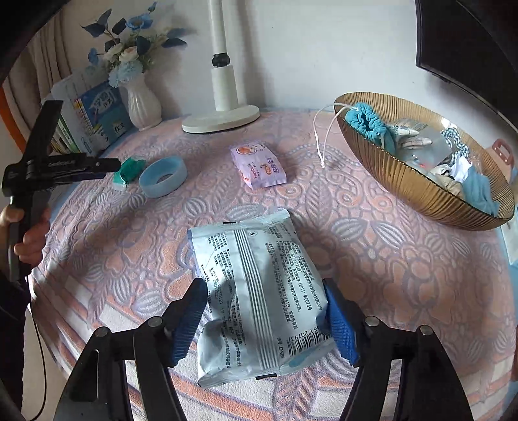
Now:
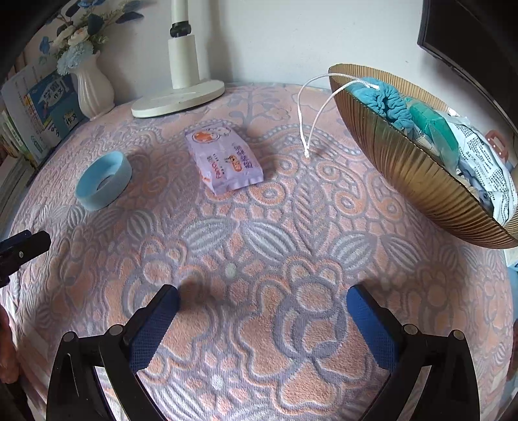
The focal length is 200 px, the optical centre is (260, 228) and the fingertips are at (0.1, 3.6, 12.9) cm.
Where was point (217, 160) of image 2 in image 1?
[254, 166]
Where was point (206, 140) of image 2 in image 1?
[247, 153]
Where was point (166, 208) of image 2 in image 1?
[216, 197]
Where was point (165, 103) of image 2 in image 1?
[211, 122]
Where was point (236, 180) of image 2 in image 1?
[267, 180]
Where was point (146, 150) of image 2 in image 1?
[198, 158]
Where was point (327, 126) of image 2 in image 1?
[339, 144]
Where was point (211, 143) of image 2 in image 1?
[250, 155]
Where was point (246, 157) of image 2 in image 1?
[275, 165]
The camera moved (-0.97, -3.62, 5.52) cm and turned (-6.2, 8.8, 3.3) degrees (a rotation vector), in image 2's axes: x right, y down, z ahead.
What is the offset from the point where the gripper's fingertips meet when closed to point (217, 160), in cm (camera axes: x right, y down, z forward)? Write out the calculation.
In image 1: (254, 166)
Lens distortion: small
With the camera's turn undone = (254, 166) rotated by (6.2, -8.8, -3.3) degrees = (217, 141)
Parallax in y = 141 - 160 = -19 px
Pixels from centre = 141 - 228 = -87 px
Depth = (focal length × move down - pixels from centre × move ahead) / parallax = (200 × (-3.62) - (-87) × 5.52) / (-19) = (-724 - (-480.24)) / (-19) = -243.76 / (-19) = 12.8 cm
Right of the camera ≈ -3.0 cm
Down from the camera ≈ -4.7 cm
Offset = (right, down, depth) - fingertips = (-3.0, -4.7, 12.8) - (0.1, 3.6, 12.9) = (-3.1, -8.3, -0.1) cm
Would the fingertips close on that exact spot? no
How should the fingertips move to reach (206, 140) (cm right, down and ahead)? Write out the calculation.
In image 1: (247, 153)
Lens distortion: too large to triangulate
Depth by eye ≈ 14.7 cm
Right of the camera ≈ -4.4 cm
Down from the camera ≈ -7.2 cm
Offset = (right, down, depth) - fingertips = (-4.4, -7.2, 14.7) - (0.1, 3.6, 12.9) = (-4.5, -10.8, 1.8) cm
Would the fingertips close on that exact spot? no
